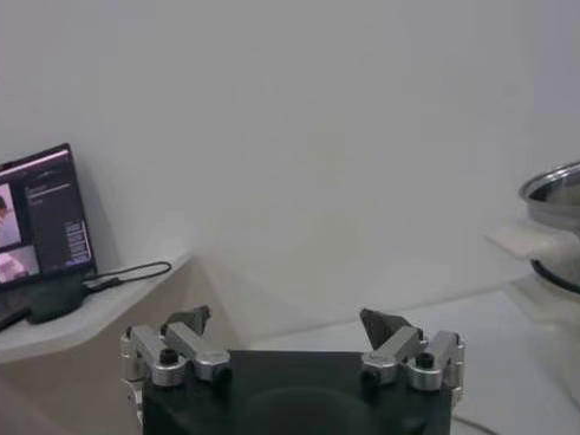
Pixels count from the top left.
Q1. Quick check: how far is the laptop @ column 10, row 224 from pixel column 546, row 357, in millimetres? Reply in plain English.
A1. Around 909 millimeters, point to point.

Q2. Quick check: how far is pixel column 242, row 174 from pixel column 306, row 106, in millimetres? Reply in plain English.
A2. Around 161 millimeters, point to point.

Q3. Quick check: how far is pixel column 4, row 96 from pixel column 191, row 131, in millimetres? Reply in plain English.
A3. Around 391 millimeters, point to point.

